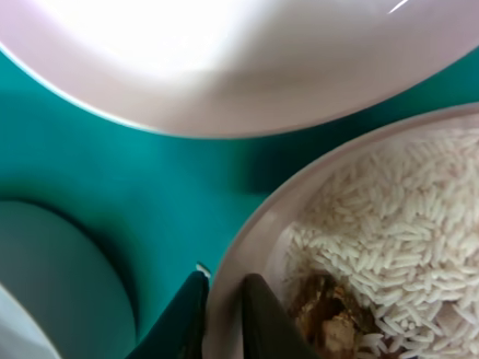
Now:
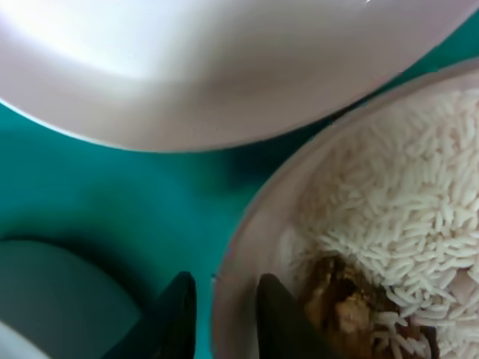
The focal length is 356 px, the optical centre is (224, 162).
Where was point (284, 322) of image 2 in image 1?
on the gripper
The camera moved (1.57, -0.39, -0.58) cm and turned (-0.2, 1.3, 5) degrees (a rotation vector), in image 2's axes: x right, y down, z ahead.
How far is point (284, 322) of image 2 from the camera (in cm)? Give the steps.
Match in image 1: it moves with the camera, so can't triangulate
Depth by eye ~ 6.6 cm
